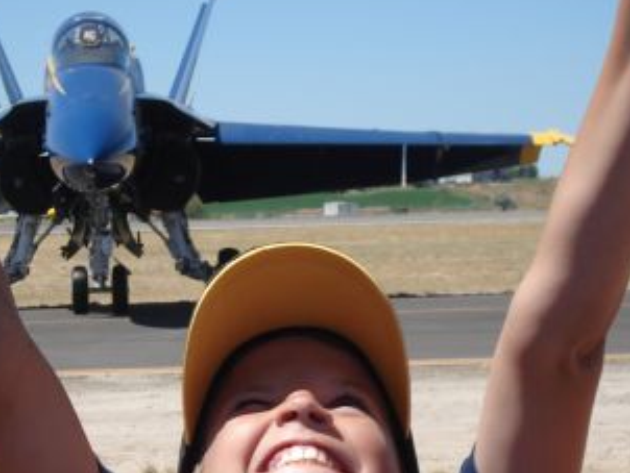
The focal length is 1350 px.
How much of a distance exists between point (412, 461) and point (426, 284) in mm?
26379

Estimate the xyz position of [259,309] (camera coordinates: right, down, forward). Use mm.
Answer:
(-87, 115, 2118)

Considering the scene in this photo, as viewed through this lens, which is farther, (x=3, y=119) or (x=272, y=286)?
(x=3, y=119)

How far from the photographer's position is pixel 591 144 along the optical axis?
1618 millimetres

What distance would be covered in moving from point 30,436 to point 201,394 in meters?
0.51

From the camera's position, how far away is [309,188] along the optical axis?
98.6ft

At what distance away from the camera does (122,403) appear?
11.9m

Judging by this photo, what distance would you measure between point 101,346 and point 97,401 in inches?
181

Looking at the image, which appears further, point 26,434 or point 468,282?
point 468,282

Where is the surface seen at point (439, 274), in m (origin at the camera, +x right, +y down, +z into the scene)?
(2.92, 0.89, 31.88)

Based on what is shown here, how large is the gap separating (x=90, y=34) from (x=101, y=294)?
9.45 metres

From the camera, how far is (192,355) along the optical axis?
210cm

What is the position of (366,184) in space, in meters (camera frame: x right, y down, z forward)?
(1.13, -1.15, 30.05)

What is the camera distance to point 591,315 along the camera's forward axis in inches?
63.8

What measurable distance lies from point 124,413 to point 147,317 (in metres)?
9.80

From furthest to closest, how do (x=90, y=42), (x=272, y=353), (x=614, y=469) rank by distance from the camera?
(x=90, y=42), (x=614, y=469), (x=272, y=353)

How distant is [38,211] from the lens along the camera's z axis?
69.3 feet

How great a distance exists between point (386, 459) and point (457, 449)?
25.9ft

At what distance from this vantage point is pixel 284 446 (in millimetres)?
1816

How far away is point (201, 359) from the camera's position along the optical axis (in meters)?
2.10

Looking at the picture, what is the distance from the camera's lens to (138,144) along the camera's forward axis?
762 inches

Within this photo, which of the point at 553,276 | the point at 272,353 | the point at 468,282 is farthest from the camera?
the point at 468,282

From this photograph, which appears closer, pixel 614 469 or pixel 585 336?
pixel 585 336
